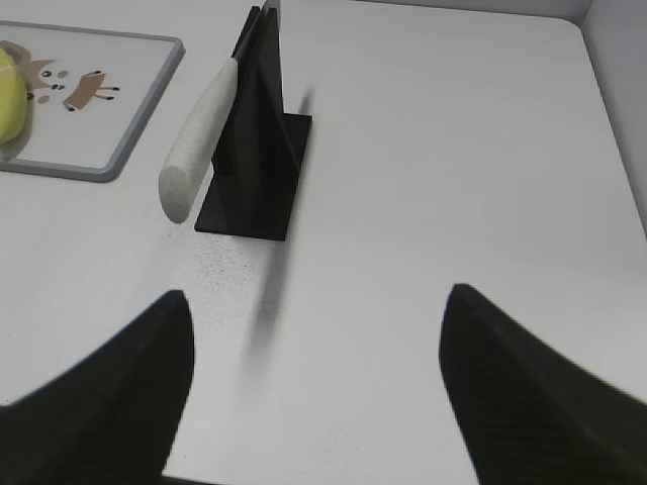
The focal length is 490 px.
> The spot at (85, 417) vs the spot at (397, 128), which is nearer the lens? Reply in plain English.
The spot at (85, 417), by the look of it.
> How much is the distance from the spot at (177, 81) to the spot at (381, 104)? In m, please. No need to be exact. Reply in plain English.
About 0.23 m, straight-line.
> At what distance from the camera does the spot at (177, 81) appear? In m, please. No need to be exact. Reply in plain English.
It's 0.55 m away.
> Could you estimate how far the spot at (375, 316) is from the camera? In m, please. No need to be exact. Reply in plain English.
Somewhere near 0.38 m.
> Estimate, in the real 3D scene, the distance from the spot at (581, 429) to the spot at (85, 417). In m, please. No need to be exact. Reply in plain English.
roughly 0.07 m
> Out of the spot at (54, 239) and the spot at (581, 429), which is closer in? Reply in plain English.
The spot at (581, 429) is closer.
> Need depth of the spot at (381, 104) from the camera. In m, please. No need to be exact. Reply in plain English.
That's 0.53 m.
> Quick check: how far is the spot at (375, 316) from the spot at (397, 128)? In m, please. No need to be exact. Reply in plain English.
About 0.22 m.
